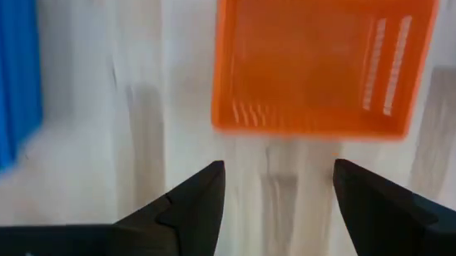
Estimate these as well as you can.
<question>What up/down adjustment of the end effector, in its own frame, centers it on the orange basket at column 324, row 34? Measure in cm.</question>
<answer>Move the gripper 5.0 cm up.</answer>
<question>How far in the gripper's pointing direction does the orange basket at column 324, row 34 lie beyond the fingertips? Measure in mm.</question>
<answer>Close to 157 mm.</answer>
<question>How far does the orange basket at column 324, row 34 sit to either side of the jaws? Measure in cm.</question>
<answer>From here, 5.2 cm to the right.</answer>
